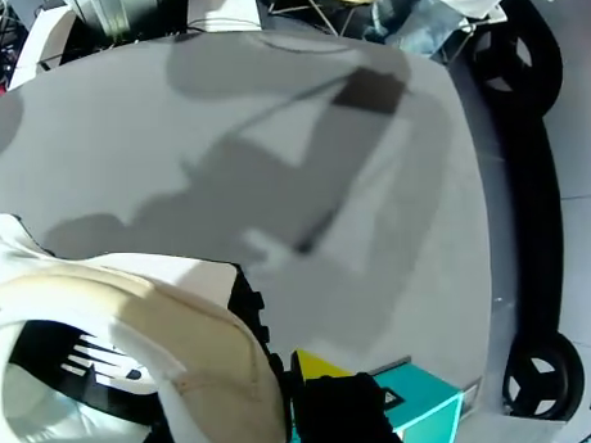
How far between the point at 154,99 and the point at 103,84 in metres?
0.106

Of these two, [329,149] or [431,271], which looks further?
[431,271]

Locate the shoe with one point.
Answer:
(139, 370)

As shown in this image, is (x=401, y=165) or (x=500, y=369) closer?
(x=401, y=165)

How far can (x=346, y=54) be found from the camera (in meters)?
0.437

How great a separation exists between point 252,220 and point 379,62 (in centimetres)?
40.5

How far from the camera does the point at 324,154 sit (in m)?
0.399

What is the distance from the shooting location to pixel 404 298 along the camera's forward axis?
41.9 cm

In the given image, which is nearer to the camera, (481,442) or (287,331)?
(287,331)

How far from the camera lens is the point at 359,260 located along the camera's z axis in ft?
1.310

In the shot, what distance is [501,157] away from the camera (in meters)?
1.764

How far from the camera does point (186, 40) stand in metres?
0.354

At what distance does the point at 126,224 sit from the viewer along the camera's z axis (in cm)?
30.9

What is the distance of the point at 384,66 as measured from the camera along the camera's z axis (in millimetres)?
462

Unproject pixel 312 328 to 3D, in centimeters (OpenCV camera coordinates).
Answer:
(2.6, 15.2, 36.8)

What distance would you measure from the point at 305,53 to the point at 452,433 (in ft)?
2.246

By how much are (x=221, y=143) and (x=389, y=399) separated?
435mm

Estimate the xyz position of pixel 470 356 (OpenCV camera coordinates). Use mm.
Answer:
(407, 292, 469)
